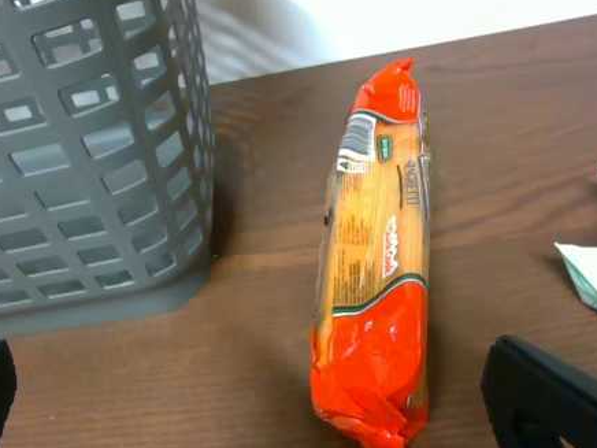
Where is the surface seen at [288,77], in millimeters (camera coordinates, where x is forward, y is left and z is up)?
(567, 14, 188)

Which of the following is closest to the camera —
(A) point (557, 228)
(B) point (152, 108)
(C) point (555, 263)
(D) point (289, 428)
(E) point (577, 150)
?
(B) point (152, 108)

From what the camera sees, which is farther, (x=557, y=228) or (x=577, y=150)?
(x=577, y=150)

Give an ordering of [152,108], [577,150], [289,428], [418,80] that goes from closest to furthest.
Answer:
[152,108], [289,428], [577,150], [418,80]

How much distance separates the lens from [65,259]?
23.4 centimetres

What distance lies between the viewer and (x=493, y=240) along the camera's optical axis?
31.4 cm

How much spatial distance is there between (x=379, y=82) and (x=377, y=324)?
0.742 feet

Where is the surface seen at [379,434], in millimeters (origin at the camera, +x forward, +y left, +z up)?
(200, -35, -92)

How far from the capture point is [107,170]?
0.661 feet

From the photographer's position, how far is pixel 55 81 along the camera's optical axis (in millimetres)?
166

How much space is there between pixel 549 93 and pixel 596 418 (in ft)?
1.476

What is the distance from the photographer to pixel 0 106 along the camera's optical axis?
168 mm

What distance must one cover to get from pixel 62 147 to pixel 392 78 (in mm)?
267

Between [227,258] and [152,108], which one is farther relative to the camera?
[227,258]

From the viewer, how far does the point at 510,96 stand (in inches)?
17.79

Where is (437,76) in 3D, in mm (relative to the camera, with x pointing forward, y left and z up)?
(507, -152, 164)

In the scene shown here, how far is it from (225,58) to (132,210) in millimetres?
394

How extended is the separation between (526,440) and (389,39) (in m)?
0.558

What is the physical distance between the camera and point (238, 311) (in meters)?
0.293

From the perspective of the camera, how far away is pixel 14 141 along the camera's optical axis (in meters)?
0.178

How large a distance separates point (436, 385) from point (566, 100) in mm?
326

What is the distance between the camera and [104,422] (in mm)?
244

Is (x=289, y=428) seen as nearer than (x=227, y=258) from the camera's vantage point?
Yes
